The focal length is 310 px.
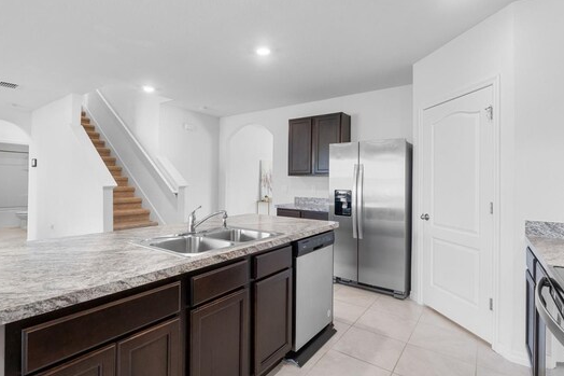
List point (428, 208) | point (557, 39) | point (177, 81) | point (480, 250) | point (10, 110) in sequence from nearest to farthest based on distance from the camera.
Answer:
point (557, 39) → point (480, 250) → point (428, 208) → point (177, 81) → point (10, 110)

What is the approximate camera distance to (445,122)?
3055 millimetres

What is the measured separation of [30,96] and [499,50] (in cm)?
580

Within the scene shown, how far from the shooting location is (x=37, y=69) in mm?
3388

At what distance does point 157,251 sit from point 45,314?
636 mm

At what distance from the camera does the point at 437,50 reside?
10.2 ft

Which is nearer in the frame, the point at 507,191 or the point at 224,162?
the point at 507,191

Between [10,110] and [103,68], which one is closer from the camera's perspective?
[103,68]

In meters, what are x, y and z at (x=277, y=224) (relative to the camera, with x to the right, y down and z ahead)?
(-0.05, 0.30, 2.63)

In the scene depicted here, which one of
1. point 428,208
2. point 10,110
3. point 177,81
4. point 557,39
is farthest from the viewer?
point 10,110

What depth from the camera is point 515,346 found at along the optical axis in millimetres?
2403

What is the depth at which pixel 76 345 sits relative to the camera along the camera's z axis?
1.06 m

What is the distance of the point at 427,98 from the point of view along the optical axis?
3279 mm

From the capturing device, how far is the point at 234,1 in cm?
221

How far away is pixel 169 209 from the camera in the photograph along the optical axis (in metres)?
4.83

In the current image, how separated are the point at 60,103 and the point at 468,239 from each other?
5595 millimetres

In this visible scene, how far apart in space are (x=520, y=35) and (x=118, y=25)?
3060 mm

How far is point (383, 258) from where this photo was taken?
3674 mm

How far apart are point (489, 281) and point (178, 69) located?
3654 millimetres

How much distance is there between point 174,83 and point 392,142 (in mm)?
2819

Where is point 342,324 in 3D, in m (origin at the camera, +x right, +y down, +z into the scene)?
(0.54, 1.24, 2.92)

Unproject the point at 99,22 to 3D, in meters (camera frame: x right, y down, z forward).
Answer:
(-1.47, -1.33, 2.41)

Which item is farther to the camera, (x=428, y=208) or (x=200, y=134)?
(x=200, y=134)
